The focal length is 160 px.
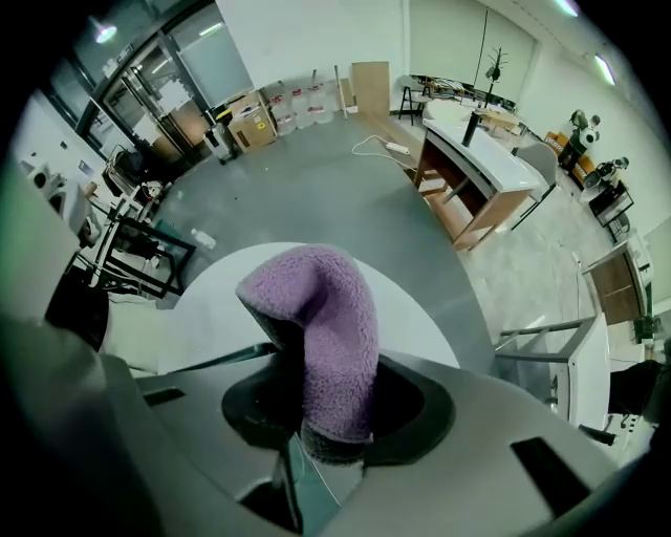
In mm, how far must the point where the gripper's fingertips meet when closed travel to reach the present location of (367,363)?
43

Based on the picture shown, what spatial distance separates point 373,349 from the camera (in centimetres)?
7.4

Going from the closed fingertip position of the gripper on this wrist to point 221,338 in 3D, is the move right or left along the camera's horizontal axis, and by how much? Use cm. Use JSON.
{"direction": "left", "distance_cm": 15.7}

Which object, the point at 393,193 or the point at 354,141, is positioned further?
the point at 354,141

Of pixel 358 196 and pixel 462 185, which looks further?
pixel 358 196

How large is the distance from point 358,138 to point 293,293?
78.27 inches

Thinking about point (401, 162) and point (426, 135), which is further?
point (401, 162)

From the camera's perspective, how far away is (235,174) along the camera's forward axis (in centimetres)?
157.2

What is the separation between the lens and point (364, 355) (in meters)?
0.07

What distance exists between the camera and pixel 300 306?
0.08m

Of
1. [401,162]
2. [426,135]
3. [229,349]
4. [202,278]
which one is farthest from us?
[401,162]

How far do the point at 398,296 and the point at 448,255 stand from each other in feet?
2.90

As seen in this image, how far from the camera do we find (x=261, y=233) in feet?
3.68

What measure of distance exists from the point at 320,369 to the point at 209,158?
3659mm

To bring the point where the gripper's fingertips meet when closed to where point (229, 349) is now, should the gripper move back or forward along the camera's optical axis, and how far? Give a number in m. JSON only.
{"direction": "forward", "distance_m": 0.066}

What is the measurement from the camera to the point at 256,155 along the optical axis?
1.66 metres

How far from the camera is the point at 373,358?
0.237 feet

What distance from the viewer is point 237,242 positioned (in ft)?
3.73

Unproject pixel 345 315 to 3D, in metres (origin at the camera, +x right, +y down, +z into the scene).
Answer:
(0.003, 0.023, 0.077)

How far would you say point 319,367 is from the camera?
2.77 inches

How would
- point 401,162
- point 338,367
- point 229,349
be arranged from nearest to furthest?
point 338,367
point 229,349
point 401,162

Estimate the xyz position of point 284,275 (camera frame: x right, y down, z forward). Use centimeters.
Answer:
(-2.6, 0.3, 7.1)

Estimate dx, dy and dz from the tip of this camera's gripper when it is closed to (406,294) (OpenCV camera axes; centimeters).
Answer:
(8.0, -2.6, 5.8)

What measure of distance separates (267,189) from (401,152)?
139.9cm

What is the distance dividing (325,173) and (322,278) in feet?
4.73

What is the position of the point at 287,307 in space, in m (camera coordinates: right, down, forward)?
(-0.024, 0.018, 0.070)

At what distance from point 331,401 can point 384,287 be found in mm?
128
